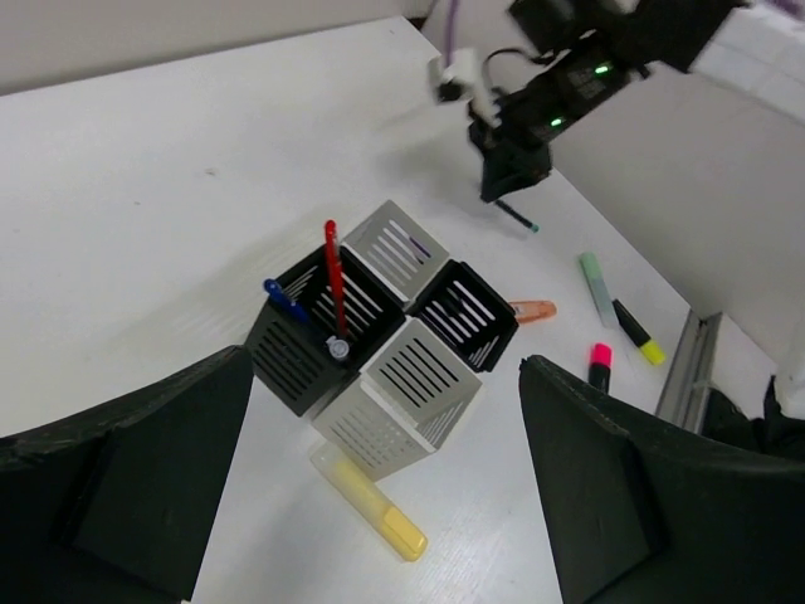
<question>Please report the left/right offset of the black cup at (283, 365) from the gripper. Roughly is fine.</question>
<answer>9 centimeters to the left</answer>
<question>Would the black cup at (283, 365) remain out ahead of the end effector after it moves 5 centimeters forward?</question>
<answer>yes</answer>
